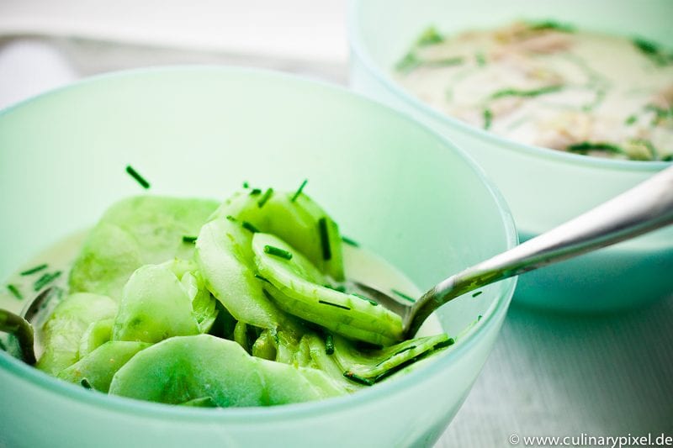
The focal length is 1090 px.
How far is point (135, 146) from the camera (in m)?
0.301
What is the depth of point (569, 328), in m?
0.315
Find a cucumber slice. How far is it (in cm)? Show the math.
Location: (215, 375)
Endpoints: (121, 368), (341, 388)
Apparent span = sqrt((341 - 121)**2 + (388 - 368)**2) = 221 px
Physical span ~ 4.6 cm
Depth = focal length * physical span / apparent span = 1090 * 4.6 / 221 = 22.7 cm
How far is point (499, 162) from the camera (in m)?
0.297
